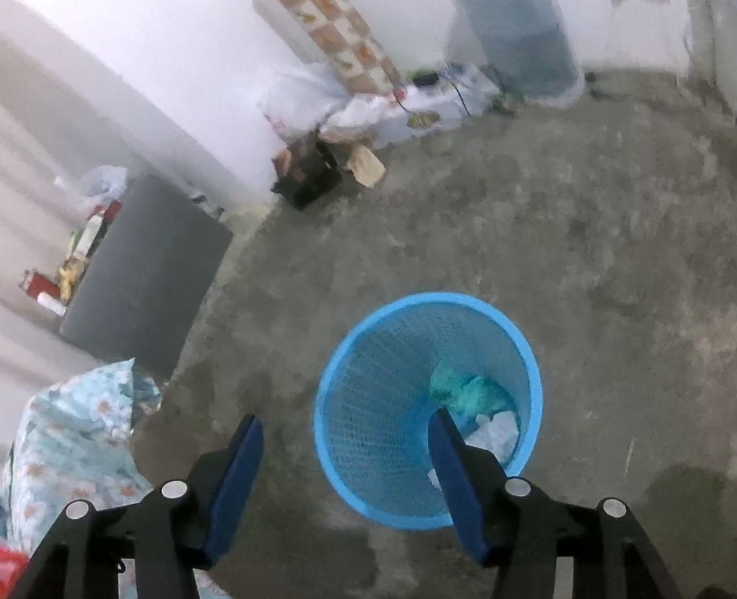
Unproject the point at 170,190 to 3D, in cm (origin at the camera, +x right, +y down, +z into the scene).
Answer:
(-59.7, -35.0, 93.1)

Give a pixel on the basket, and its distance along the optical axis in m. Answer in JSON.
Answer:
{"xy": [375, 390], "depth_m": 0.460}

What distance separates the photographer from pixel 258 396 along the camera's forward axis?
2.456 ft

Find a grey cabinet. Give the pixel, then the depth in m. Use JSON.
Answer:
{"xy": [145, 287], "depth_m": 0.895}

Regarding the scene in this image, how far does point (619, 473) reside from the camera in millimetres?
354

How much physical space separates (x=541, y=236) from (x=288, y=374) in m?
0.584

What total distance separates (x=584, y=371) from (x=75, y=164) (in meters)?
1.541

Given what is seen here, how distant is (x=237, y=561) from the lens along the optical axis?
559 mm

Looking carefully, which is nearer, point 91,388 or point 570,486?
point 570,486

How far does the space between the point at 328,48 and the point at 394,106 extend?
0.965ft

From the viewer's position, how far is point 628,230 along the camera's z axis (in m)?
0.504

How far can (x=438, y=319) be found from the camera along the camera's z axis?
410 millimetres

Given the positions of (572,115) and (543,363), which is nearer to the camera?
(543,363)

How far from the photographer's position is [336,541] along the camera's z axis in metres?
0.502

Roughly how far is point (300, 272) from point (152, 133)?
2.314 feet

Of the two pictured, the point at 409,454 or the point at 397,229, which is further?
the point at 397,229

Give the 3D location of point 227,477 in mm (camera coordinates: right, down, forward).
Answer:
(-36, 45, 77)

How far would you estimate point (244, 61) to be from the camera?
3.090ft

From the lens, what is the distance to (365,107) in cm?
91.6
